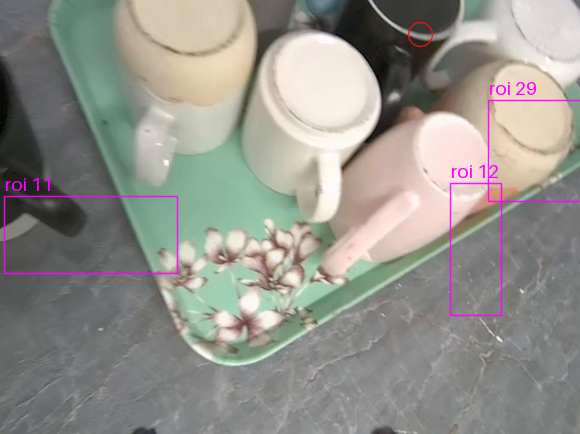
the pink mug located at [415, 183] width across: 7.2 cm
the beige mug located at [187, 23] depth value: 22.9 cm
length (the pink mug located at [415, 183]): 11.4 cm
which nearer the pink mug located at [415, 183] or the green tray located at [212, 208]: The pink mug
